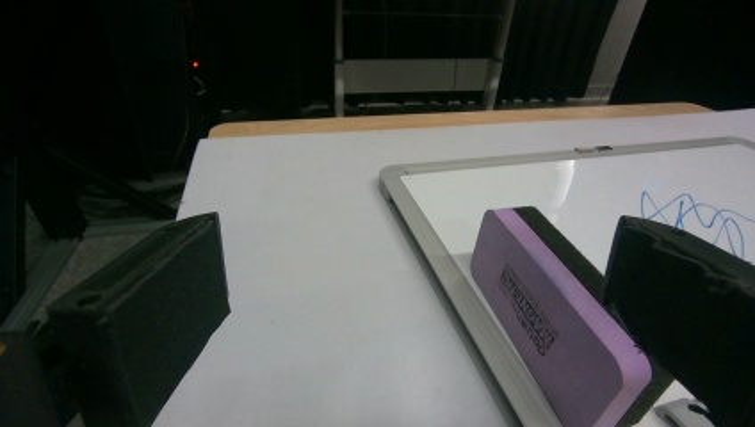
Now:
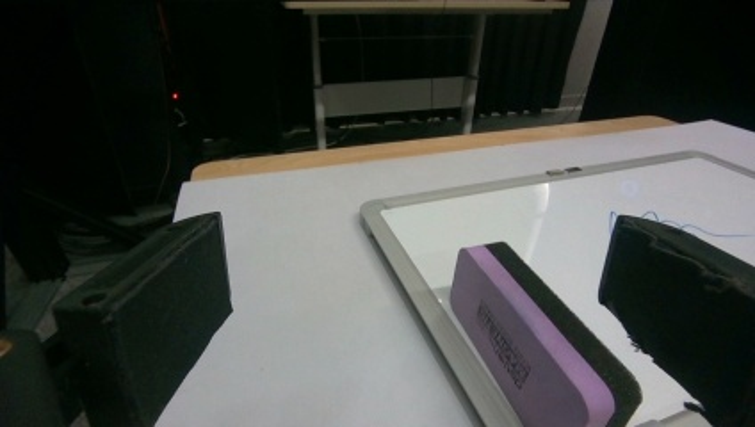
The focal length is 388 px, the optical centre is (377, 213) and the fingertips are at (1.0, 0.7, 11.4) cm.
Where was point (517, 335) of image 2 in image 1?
[544, 299]
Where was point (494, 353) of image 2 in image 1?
[516, 318]
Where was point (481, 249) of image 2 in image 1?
[509, 212]
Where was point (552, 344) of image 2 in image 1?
[585, 308]
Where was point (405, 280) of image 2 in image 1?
[423, 244]
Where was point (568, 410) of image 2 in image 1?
[599, 376]
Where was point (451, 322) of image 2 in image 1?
[470, 288]
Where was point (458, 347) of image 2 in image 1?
[477, 313]
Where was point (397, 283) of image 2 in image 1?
[416, 247]
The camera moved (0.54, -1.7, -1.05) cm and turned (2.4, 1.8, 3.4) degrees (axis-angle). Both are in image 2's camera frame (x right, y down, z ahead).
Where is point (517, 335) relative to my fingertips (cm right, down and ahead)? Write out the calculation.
Match in image 1: (544, 299)
Lens distortion: small
Without the rotation = (544, 299) rotated by (-2.4, -1.8, -3.4) degrees = (537, 305)
Shift in y = 305 - 335 = -30 px
Pixels from centre = 305 - 213 = 92 px
Depth = (focal length * move down - pixels from centre * move ahead) / shift = (388 * (-1.7) - 92 * (-1.05)) / (-30) = (-659.6 - (-96.6)) / (-30) = -563 / (-30) = 18.8 cm
Right of the camera = (x - centre x) * depth / focal length = (517 - 377) * 18.8 / 388 = 6.8 cm
Down from the camera = (y - centre y) * depth / focal length = (335 - 213) * 18.8 / 388 = 5.9 cm
Offset = (right, down, depth) - fingertips = (6.8, 5.9, 18.8) - (1.0, 0.7, 11.4) = (5.8, 5.2, 7.4) cm
Would closing now pinch that exact spot? no
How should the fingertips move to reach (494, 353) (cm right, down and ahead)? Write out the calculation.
Match in image 1: (516, 318)
Lens distortion: small
Without the rotation = (516, 318) rotated by (-2.4, -1.8, -3.4) degrees = (510, 326)
Shift in y = 326 - 353 = -27 px
Pixels from centre = 326 - 213 = 113 px
Depth = (focal length * move down - pixels from centre * move ahead) / shift = (388 * (-1.7) - 113 * (-1.05)) / (-27) = (-659.6 - (-118.65)) / (-27) = -540.95 / (-27) = 20.0 cm
Right of the camera = (x - centre x) * depth / focal length = (494 - 377) * 20.0 / 388 = 6.0 cm
Down from the camera = (y - centre y) * depth / focal length = (353 - 213) * 20.0 / 388 = 7.2 cm
Offset = (right, down, depth) - fingertips = (6.0, 7.2, 20.0) - (1.0, 0.7, 11.4) = (5.0, 6.5, 8.6) cm
Would closing now pinch that exact spot? no
